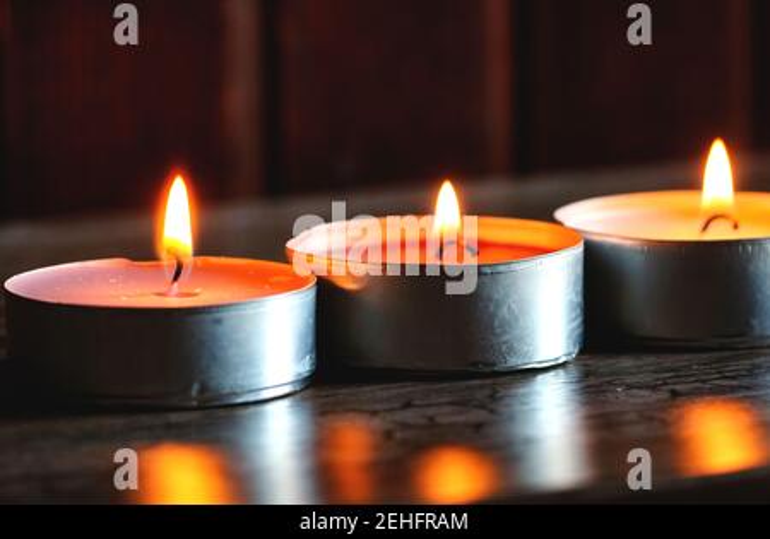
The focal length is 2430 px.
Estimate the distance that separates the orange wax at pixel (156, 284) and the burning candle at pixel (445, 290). approximately 0.038 m
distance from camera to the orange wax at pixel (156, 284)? approximately 0.309 m
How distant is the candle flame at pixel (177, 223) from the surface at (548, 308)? approximately 0.048 m
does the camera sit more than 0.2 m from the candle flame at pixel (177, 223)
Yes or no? yes
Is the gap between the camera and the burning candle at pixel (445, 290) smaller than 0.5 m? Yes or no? yes
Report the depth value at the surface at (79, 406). approximately 0.289 m
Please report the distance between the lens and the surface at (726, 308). approximately 0.319 m
